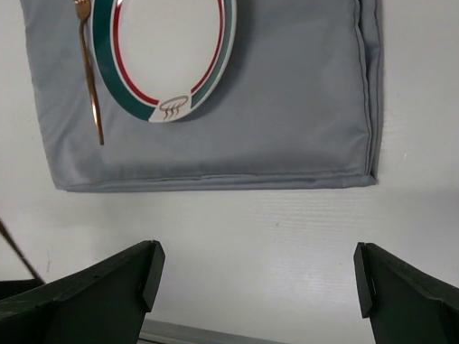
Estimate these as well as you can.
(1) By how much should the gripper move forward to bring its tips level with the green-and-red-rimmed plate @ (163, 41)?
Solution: 30.6 cm
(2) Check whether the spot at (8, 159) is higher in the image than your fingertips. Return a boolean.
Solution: true
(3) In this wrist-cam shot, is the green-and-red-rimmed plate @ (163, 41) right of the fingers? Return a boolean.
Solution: false
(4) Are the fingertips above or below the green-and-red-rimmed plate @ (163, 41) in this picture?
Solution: below
